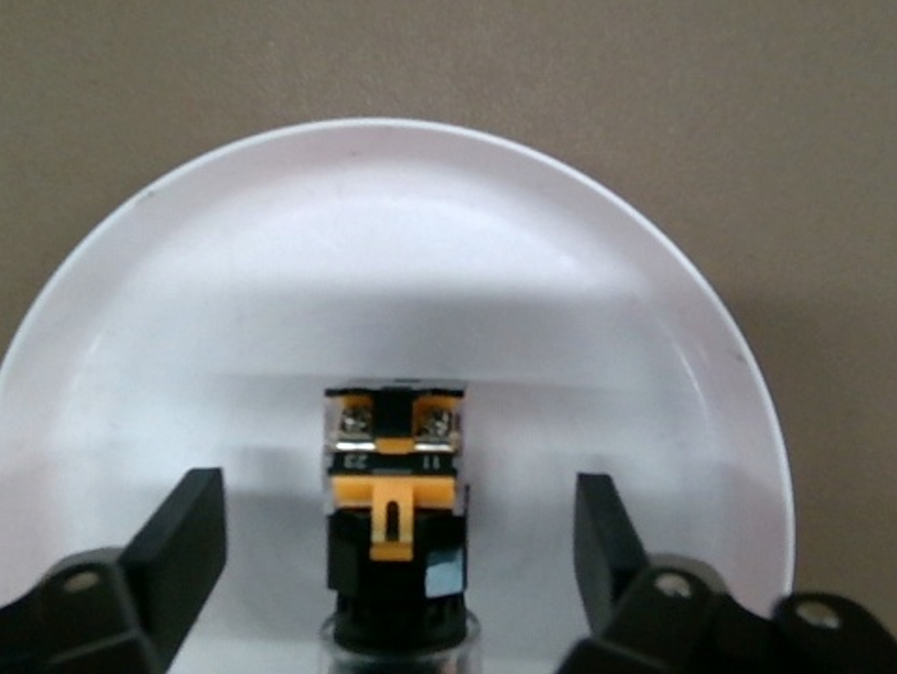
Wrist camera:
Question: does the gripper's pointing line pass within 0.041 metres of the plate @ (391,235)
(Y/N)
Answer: N

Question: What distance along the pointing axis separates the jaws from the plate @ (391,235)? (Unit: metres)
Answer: Approximately 0.015 metres.

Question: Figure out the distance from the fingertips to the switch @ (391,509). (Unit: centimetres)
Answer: Close to 2.5 centimetres.

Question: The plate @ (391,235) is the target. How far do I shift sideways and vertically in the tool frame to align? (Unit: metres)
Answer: Shift 0.004 metres to the left and 0.059 metres up.

